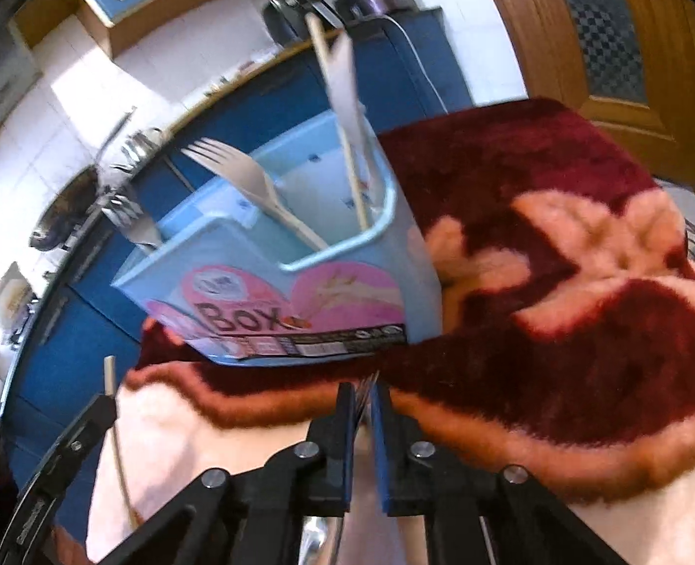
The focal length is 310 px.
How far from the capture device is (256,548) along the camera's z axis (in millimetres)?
41

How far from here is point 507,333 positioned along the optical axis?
0.124 metres

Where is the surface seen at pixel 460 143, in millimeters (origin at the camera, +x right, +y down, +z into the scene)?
(110, -142, 268)

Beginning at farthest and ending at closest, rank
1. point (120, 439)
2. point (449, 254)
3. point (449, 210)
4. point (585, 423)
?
point (120, 439), point (449, 210), point (449, 254), point (585, 423)

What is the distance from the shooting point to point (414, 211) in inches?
8.90

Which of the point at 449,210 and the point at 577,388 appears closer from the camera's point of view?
the point at 577,388

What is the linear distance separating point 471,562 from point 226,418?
0.599 feet

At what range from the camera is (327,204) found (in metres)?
0.163

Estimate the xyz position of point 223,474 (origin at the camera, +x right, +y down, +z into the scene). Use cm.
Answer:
(-3.4, 5.0, 6.4)

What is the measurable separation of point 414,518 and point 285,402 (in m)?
0.099

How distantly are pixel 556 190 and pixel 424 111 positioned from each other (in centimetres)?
106.7

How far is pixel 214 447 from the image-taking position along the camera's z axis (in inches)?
6.57

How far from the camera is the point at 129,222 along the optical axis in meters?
0.183

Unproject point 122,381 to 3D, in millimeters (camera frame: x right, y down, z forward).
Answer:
(-612, 244, 619)

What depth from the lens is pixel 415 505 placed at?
60mm

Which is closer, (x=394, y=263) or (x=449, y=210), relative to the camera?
(x=394, y=263)

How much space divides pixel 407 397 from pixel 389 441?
5.4 centimetres

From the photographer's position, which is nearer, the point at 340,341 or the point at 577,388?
the point at 577,388

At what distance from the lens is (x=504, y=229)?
17.0 cm

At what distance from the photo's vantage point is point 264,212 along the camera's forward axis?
0.150 metres

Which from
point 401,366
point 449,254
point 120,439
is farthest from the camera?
point 120,439

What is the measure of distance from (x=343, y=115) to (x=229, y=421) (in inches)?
7.38

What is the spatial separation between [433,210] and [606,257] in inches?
4.97
